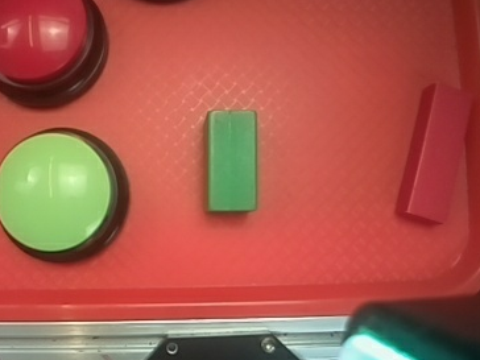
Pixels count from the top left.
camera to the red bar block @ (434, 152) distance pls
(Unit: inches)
Maybe 10.9in.

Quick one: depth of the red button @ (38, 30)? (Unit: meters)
It's roughly 0.254m from the lens.

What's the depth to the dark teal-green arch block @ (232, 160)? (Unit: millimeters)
260mm.

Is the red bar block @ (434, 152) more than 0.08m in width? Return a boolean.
false

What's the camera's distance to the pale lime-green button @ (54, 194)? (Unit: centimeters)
Somewhere near 25.5cm.

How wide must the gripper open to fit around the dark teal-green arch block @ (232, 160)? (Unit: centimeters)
That'd be about 3.0cm.

